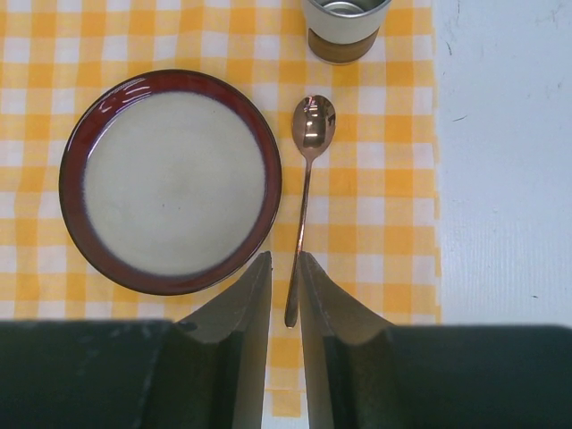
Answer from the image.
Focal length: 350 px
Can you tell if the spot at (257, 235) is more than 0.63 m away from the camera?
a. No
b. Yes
a

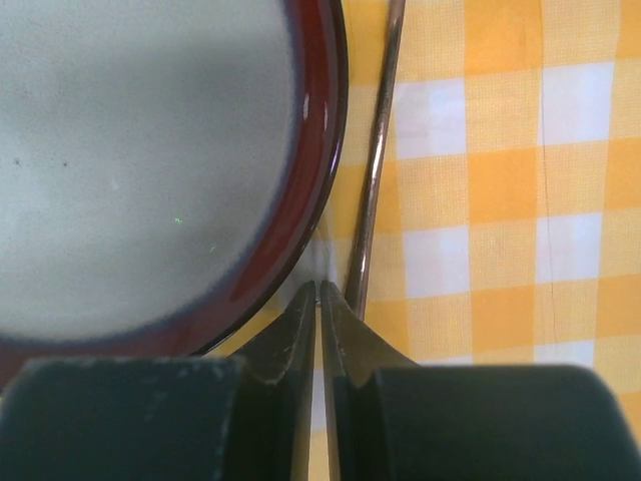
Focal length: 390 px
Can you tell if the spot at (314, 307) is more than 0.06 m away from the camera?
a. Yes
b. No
a

